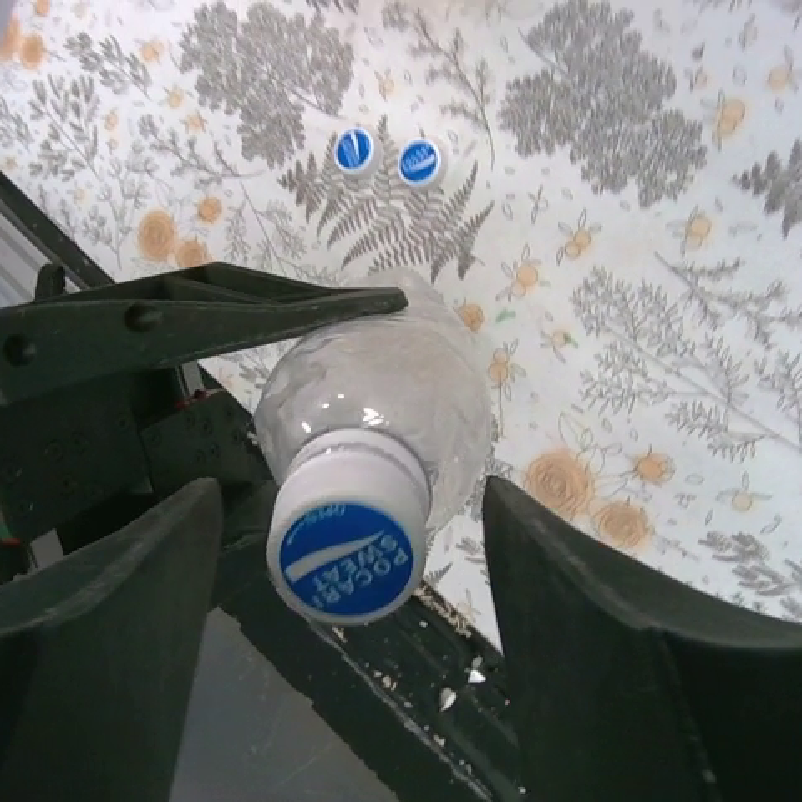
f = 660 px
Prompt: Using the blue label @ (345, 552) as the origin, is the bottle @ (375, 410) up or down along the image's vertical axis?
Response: up

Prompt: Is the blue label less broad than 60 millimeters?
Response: yes

